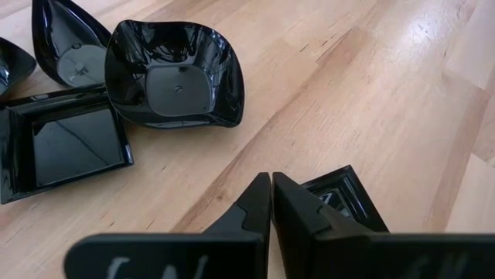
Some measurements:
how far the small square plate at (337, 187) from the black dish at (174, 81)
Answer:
Approximately 13.6 cm
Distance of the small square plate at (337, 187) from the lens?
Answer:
Approximately 16.0 cm
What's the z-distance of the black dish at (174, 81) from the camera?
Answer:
Approximately 18.4 cm
